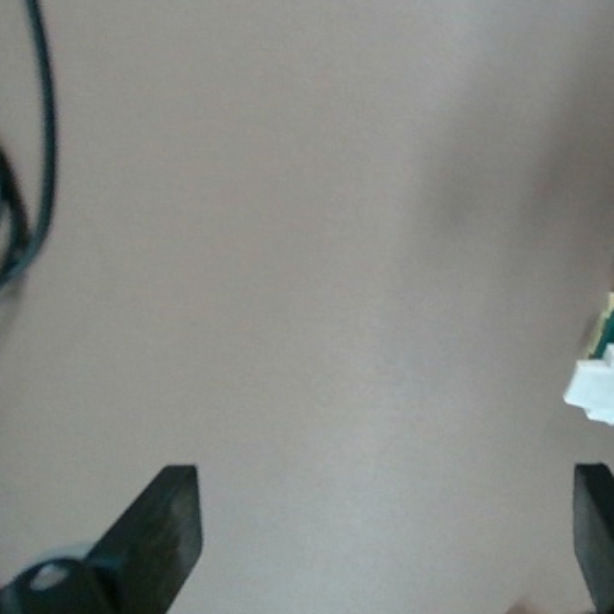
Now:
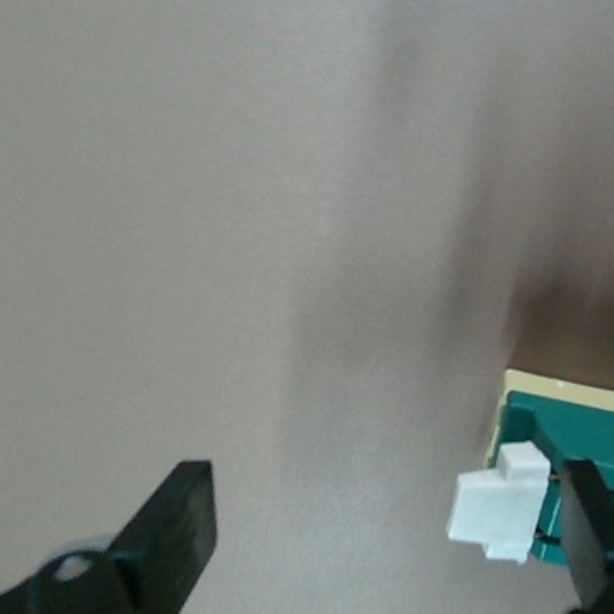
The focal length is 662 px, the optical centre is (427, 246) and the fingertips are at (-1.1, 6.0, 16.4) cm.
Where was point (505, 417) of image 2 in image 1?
[610, 325]
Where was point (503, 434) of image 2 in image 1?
[608, 336]
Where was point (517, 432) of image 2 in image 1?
out of view
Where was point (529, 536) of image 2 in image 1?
out of view
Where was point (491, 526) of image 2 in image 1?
[595, 397]
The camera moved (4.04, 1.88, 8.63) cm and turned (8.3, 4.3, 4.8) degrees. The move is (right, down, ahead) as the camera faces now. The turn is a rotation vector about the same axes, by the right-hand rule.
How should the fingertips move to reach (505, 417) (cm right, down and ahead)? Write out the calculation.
Match in image 1: (610, 325)
Lens distortion: small
Corrected for the turn = (610, 325) rotated by (-8.3, -4.3, -4.8) degrees = (572, 408)
Disparity in x = 572 − 505 = 67 px
Pixels from centre = 572 − 427 = 145 px
Depth = (focal length × move right − pixels from centre × move ahead) / disparity = (662 × 4.04 − 145 × 8.63) / 67 = (2674.48 − 1251.35) / 67 = 1423.13 / 67 = 21.2 cm
Right of the camera = (x − centre x) × depth / focal length = (505 − 427) × 21.2 / 662 = 2.5 cm
Down from the camera = (y − centre y) × depth / focal length = (417 − 246) × 21.2 / 662 = 5.5 cm
From the fingertips = (right, down, depth) − fingertips = (2.5, 5.5, 21.2) − (-1.1, 6.0, 16.4) = (3.6, -0.5, 4.8) cm
Between the fingers? no
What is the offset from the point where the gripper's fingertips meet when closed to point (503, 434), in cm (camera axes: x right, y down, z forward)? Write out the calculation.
Match in image 1: (608, 336)
Lens distortion: small
Corrected for the turn = (608, 336) rotated by (-8.3, -4.3, -4.8) degrees = (571, 420)
Disparity in x = 571 − 503 = 68 px
Pixels from centre = 571 − 427 = 144 px
Depth = (focal length × move right − pixels from centre × move ahead) / disparity = (662 × 4.04 − 144 × 8.63) / 68 = (2674.48 − 1242.72) / 68 = 1431.76 / 68 = 21.1 cm
Right of the camera = (x − centre x) × depth / focal length = (503 − 427) × 21.1 / 662 = 2.4 cm
Down from the camera = (y − centre y) × depth / focal length = (434 − 246) × 21.1 / 662 = 6.0 cm
From the fingertips = (right, down, depth) − fingertips = (2.4, 6.0, 21.1) − (-1.1, 6.0, 16.4) = (3.5, 0.0, 4.7) cm
Between the fingers? no
